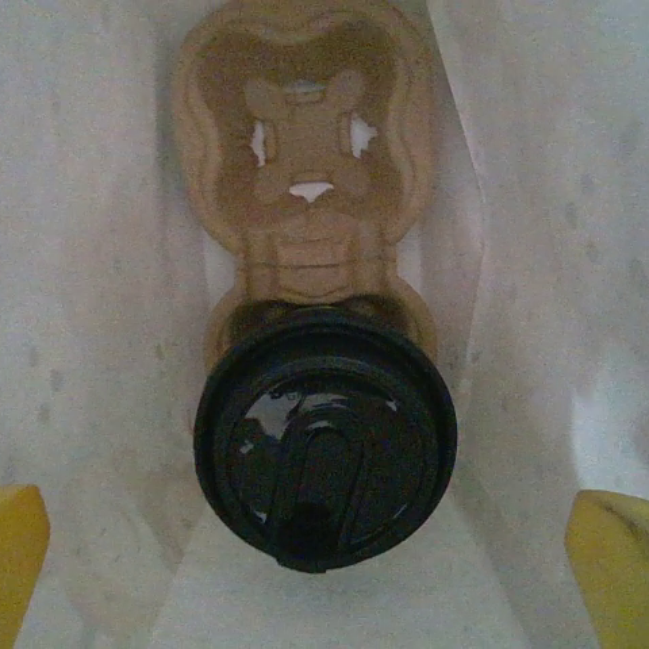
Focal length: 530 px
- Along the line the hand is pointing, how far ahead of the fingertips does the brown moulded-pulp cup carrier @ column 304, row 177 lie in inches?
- 7.3 in.
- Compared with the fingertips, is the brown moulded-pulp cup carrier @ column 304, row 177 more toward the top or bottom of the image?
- Top.
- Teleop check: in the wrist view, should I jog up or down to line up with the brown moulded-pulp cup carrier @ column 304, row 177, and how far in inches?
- 0.8 in up.
